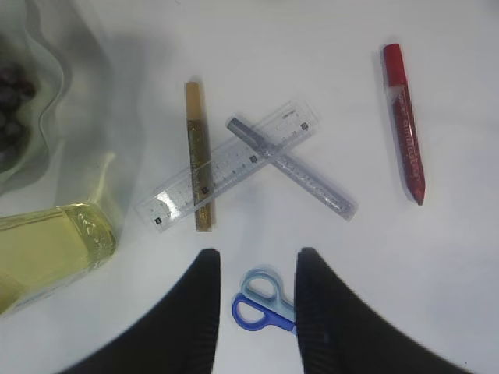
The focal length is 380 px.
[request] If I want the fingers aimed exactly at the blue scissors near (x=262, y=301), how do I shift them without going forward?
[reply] Right by 0.7 cm / down by 15.0 cm
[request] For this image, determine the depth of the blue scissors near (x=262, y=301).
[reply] About 33.4 cm
